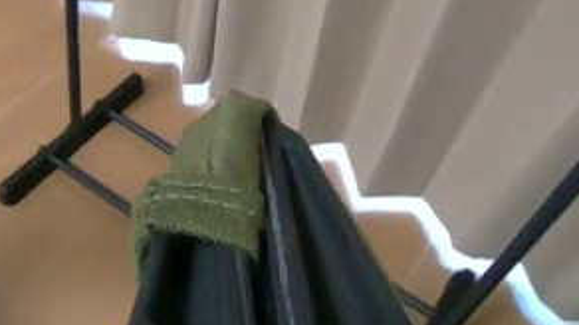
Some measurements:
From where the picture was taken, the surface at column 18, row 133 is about 1131 millimeters away.
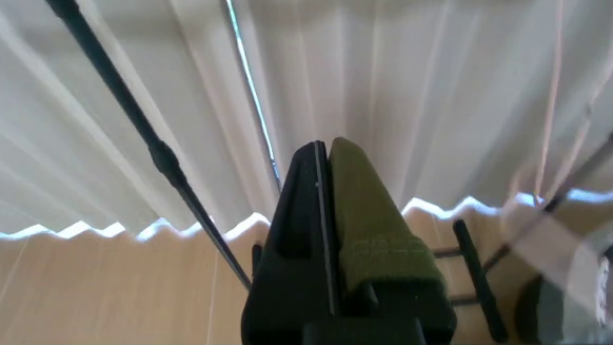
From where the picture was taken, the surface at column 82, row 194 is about 1087 millimeters away.
